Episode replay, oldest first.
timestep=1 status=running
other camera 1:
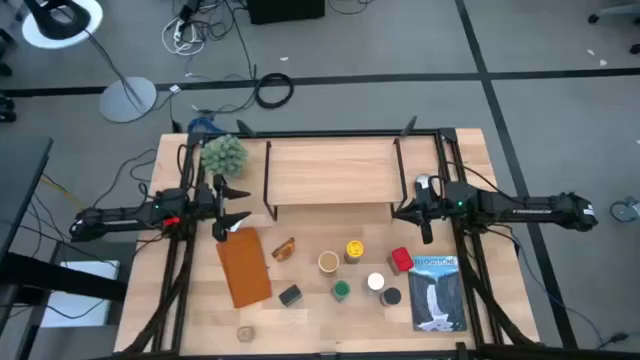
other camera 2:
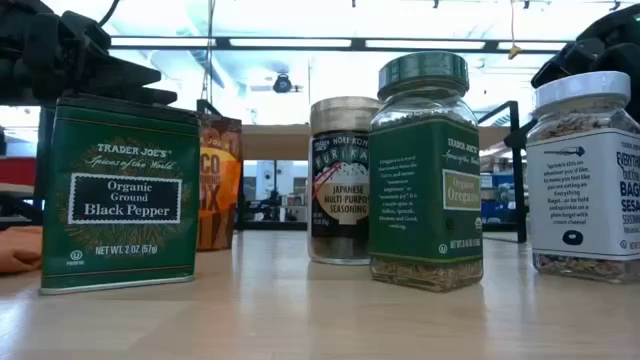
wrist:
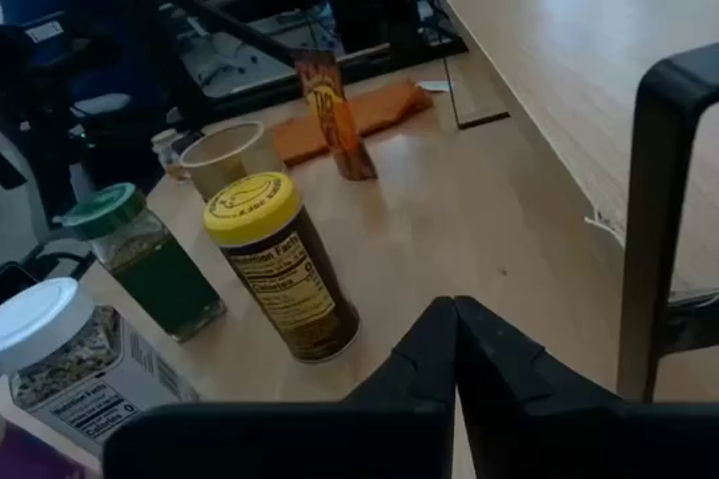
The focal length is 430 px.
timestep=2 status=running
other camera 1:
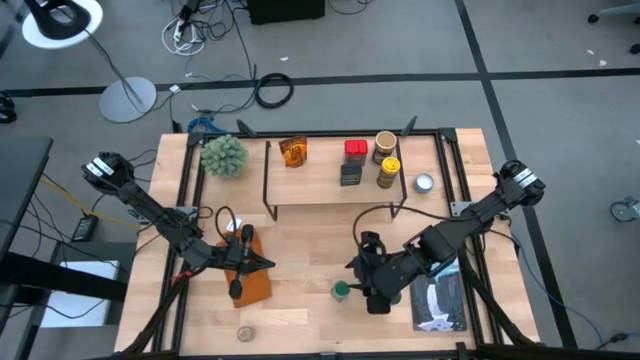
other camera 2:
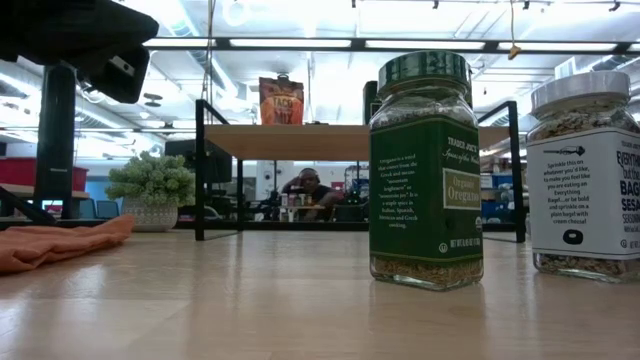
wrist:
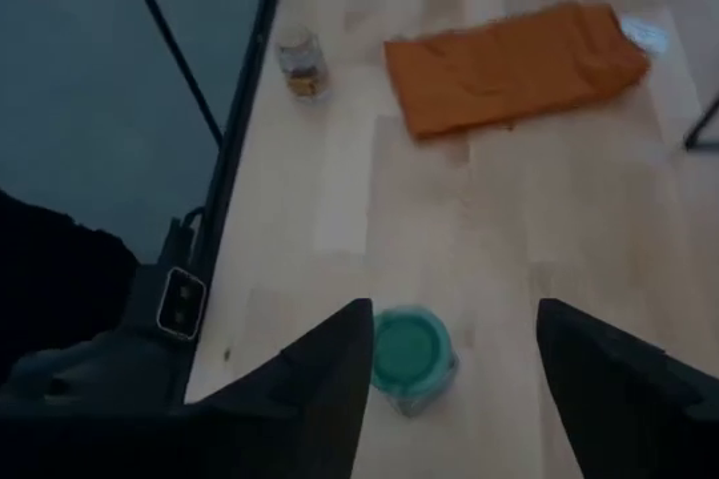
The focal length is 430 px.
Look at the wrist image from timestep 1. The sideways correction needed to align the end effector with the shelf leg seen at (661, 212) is 2 centimeters to the right.
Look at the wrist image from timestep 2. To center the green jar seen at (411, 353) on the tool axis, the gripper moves 1 centimeter to the left and 7 centimeters down.
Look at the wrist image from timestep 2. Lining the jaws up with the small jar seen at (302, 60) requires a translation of 11 centimeters to the left and 7 centimeters up.
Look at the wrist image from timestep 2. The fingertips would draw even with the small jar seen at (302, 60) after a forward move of 31 centimeters.
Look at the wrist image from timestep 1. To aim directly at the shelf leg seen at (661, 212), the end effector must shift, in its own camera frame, up.
